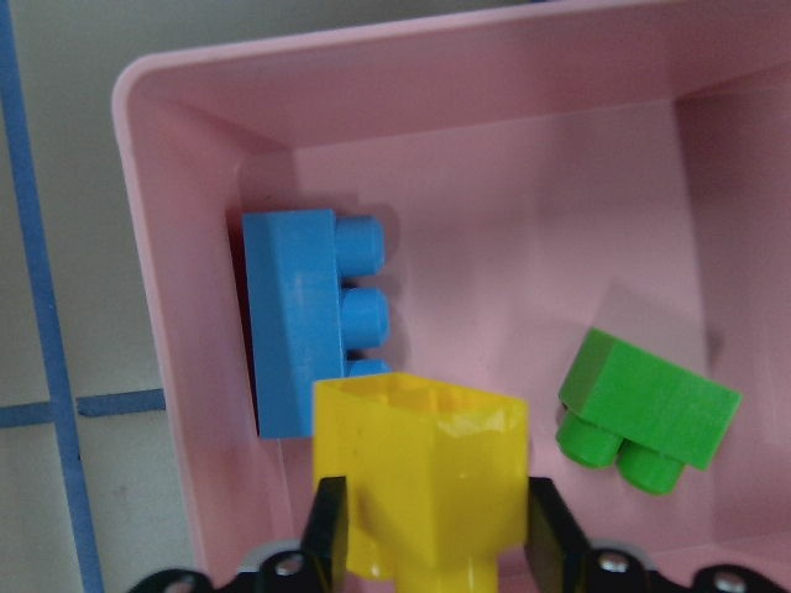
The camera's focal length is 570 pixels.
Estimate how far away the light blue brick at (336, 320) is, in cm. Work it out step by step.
Actual size ≈ 5.8 cm
Endpoints: (250, 327), (388, 317)
Apparent size = √((388 − 250)² + (327 − 317)²) = 138 px
Depth = focal length × actual size ÷ apparent size = 570 × 5.8 ÷ 138 = 24.0 cm
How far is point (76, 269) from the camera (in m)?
0.269
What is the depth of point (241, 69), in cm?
16.9
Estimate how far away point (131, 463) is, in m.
0.277
